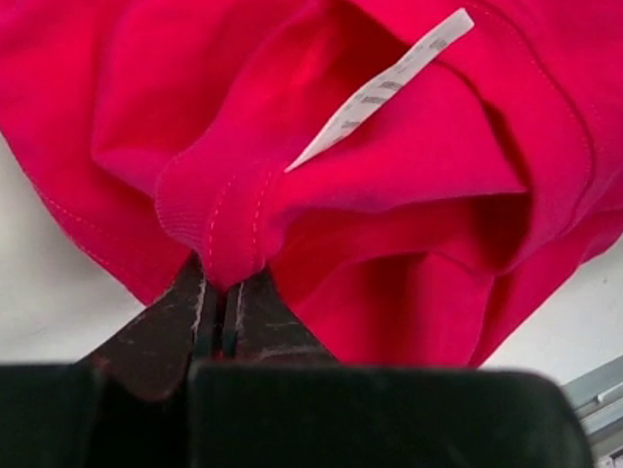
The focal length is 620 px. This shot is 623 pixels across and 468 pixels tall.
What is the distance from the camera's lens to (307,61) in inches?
6.63

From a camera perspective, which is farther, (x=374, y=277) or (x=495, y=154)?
(x=374, y=277)

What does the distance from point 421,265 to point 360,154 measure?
0.308 ft

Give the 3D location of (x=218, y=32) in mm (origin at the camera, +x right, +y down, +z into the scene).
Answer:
(-29, -62, 184)

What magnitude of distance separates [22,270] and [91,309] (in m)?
0.030

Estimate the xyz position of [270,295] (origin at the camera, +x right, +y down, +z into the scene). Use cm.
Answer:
(-0.8, 1.1, 11.1)

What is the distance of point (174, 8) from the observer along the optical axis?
18.0 centimetres

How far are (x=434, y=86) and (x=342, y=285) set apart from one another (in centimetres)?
9.1

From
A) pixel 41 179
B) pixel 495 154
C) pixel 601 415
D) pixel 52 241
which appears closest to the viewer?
pixel 495 154

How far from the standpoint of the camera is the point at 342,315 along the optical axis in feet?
0.765

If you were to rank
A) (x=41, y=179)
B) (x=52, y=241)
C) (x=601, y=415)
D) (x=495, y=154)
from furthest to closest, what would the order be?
(x=601, y=415), (x=52, y=241), (x=41, y=179), (x=495, y=154)

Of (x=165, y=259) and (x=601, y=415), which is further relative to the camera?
(x=601, y=415)

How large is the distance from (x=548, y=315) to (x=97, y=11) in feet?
0.800

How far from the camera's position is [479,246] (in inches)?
8.63

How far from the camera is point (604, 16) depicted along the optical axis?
0.172m

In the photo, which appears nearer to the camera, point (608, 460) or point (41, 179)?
point (41, 179)

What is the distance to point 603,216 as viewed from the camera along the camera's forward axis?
0.819ft

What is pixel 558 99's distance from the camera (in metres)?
0.174

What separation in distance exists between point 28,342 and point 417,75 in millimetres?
173

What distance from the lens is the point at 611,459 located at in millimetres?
331

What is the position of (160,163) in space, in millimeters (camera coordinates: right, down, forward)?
(-44, -21, 175)

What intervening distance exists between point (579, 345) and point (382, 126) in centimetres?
21.9

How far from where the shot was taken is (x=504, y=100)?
16.9 cm
